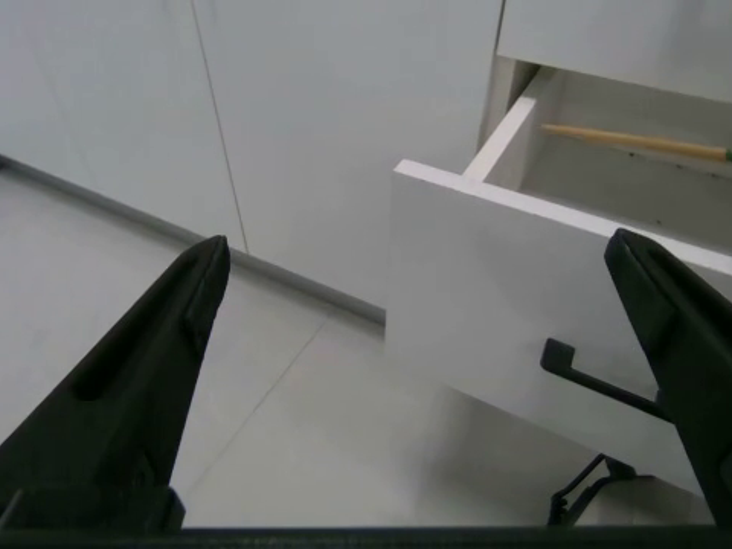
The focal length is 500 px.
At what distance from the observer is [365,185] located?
65.9 centimetres

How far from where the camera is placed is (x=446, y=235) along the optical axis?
0.34 meters

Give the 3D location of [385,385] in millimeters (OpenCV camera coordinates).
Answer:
(33, 180, 794)

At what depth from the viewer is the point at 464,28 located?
0.48 m

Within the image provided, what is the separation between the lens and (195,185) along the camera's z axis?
0.83 meters

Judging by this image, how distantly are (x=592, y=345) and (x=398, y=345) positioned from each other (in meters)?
0.17

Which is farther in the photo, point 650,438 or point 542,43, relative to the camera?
point 542,43

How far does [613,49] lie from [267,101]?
0.42 m

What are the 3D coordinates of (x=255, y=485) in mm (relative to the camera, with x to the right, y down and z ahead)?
(-155, 301, 700)

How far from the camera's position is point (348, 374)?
0.81 metres

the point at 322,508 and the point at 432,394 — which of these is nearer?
the point at 322,508

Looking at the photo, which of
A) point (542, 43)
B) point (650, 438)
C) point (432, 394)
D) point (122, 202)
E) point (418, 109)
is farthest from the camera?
point (122, 202)

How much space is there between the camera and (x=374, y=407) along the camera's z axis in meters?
0.77

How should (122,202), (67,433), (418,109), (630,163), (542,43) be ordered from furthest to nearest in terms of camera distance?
(122,202), (630,163), (418,109), (542,43), (67,433)

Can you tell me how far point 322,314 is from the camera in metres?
0.89

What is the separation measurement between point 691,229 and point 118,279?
0.94 meters

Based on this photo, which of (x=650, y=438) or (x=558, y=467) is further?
(x=558, y=467)

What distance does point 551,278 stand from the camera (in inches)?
12.59

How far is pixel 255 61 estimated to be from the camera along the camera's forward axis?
629mm

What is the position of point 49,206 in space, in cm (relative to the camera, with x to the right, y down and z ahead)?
(-68.2, -14.6, 109.2)

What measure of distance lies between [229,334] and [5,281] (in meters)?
0.47

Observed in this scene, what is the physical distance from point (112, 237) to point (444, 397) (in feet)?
2.43

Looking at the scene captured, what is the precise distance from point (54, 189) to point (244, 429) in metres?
0.76
